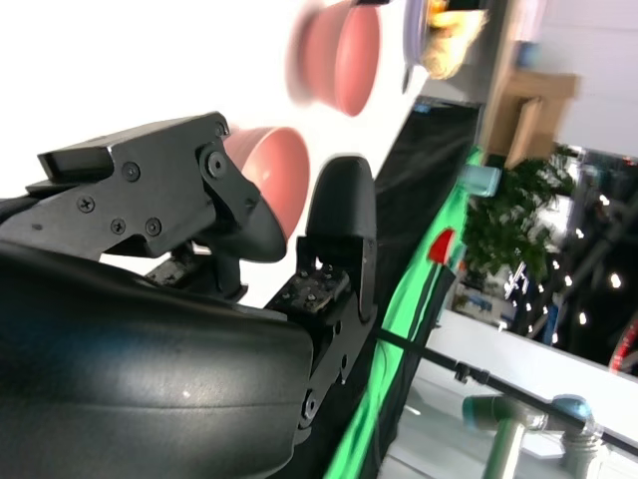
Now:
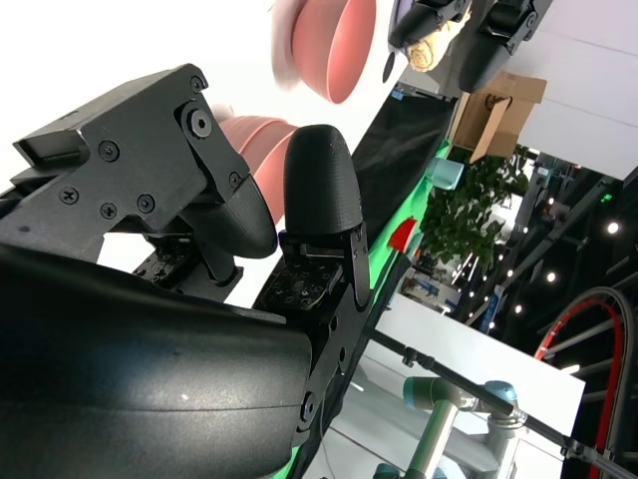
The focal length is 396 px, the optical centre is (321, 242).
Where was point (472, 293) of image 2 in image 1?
[528, 306]
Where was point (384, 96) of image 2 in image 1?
[405, 108]
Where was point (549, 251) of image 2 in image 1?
[609, 253]
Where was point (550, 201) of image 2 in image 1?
[602, 199]
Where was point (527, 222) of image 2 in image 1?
[581, 225]
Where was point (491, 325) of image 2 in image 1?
[555, 338]
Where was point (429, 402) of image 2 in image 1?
[492, 423]
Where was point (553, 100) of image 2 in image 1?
[592, 94]
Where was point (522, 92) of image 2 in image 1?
[552, 90]
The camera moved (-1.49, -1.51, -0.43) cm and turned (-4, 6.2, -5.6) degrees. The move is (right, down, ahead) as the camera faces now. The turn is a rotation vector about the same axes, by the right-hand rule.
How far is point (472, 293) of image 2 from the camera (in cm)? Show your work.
Match in image 1: (528, 306)
Lens distortion: small
Corrected for the turn = (528, 306) rotated by (4, -6.2, 5.6) degrees = (469, 292)
Shift in x = 469 - 472 = -3 px, too small to triangulate
Depth by eye ≈ 479.0 cm
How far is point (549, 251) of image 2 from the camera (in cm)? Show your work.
Match in image 1: (609, 253)
Lens distortion: small
Corrected for the turn = (609, 253) rotated by (4, -6.2, 5.6) degrees = (547, 250)
Shift in x = 547 - 549 = -2 px, too small to triangulate
Depth by eye ≈ 463.0 cm
